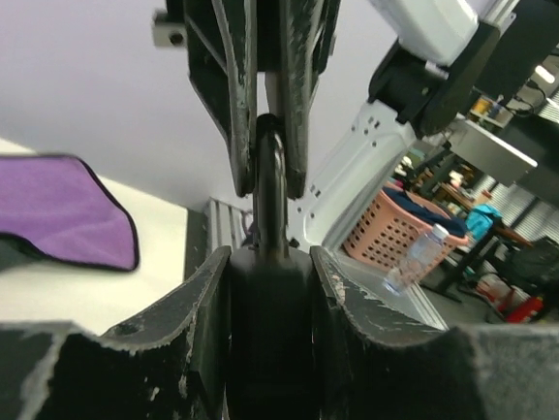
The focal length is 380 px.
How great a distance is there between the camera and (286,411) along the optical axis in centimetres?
9.8

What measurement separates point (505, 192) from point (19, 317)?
4.37 m

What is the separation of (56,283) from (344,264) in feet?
1.92

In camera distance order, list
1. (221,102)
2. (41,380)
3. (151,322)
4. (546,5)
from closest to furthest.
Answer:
(41,380) → (151,322) → (221,102) → (546,5)

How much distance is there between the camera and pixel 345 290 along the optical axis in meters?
0.10

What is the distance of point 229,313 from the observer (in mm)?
98

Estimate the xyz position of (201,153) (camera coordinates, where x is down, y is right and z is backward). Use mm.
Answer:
(-111, -152, -742)

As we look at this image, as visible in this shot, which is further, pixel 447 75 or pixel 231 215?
pixel 231 215

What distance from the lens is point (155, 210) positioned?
0.66 meters

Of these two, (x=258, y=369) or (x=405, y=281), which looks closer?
(x=258, y=369)

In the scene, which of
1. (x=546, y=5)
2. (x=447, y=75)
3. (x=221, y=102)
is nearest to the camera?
(x=221, y=102)

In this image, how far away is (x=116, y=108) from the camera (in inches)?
26.20

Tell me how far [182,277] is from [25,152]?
1.092 feet

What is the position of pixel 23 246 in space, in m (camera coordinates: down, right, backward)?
(0.039, -0.273, -0.399)

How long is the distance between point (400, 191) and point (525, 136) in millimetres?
3865

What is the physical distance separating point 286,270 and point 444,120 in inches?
15.17

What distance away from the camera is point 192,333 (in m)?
0.07

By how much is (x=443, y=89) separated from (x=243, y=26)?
0.34 m

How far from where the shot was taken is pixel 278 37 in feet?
0.38

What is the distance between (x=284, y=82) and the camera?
0.11m

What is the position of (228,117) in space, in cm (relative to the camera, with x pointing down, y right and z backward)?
(-3.5, -2.0, -14.3)

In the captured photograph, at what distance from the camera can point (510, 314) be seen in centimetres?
344.8

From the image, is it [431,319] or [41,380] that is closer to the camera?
[41,380]
